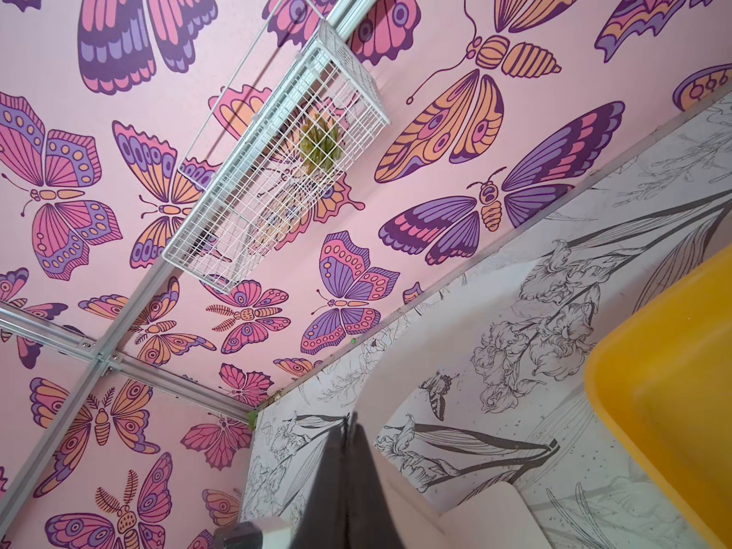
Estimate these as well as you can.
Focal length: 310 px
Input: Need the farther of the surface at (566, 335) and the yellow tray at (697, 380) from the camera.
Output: the surface at (566, 335)
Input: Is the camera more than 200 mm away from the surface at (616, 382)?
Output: yes
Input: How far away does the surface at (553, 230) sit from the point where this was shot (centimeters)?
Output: about 48.9 cm
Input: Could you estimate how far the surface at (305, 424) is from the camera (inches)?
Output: about 26.2 in
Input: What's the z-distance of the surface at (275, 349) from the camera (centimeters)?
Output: about 73.0 cm
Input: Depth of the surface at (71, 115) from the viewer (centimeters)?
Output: about 39.6 cm
